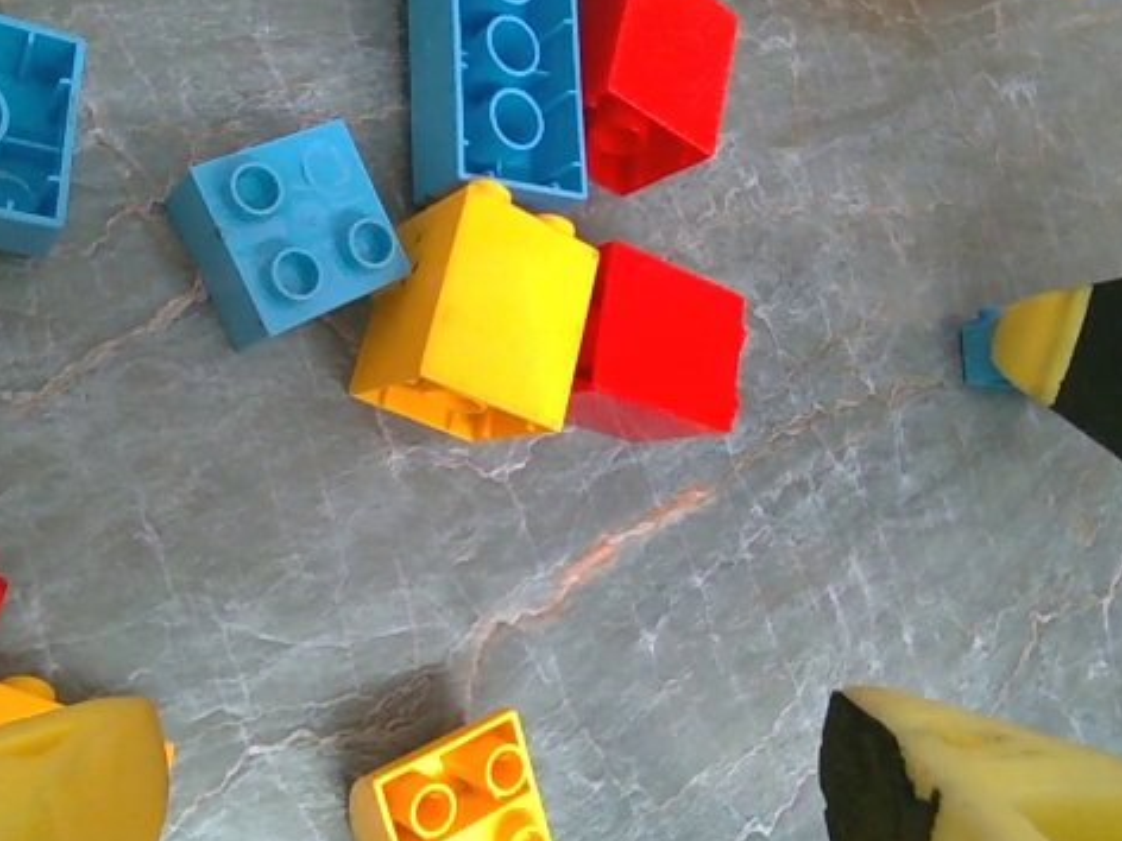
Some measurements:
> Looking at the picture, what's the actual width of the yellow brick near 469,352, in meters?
0.036 meters
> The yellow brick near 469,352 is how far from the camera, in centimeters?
16.8 centimeters
